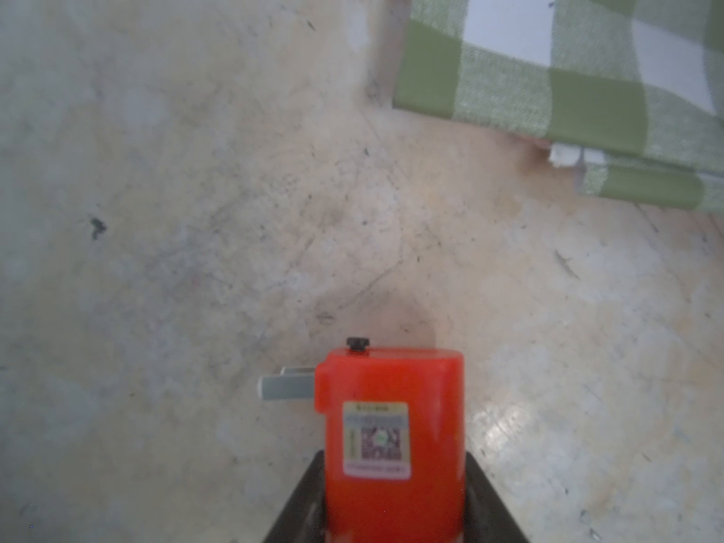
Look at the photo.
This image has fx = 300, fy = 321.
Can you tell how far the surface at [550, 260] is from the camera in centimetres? 11.1cm.
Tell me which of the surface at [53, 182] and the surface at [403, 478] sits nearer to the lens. The surface at [403, 478].
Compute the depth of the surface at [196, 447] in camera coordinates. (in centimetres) 10.5cm.
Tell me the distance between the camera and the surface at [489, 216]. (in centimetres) 11.0cm.
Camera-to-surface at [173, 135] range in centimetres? 10.7cm.
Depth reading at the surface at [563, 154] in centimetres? 9.5cm.
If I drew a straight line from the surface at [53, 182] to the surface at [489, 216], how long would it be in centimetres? 14.5cm.
